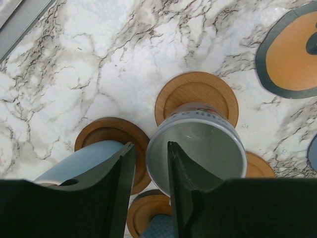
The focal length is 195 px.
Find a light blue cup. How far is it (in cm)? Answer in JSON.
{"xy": [85, 159], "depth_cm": 17.7}
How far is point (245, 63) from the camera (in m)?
0.19
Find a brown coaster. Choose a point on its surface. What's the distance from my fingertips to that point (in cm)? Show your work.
Where the fingertips would meet: pixel (150, 145), depth: about 14.9 cm
Brown coaster: pixel (195, 91), depth: about 20.6 cm
Forward = object depth - fingertip depth = 20.6 - 14.9 = 5.7 cm
Right of the fingertips: about 4.5 cm
Down from the fingertips: about -5.0 cm
Total distance = sqrt(forward^2 + right^2 + down^2) = sqrt(5.7^2 + 4.5^2 + (-5.0)^2) = 8.8 cm
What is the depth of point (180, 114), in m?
0.14
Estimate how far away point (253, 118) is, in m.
0.21
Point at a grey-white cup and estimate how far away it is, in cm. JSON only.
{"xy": [208, 144], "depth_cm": 19.8}
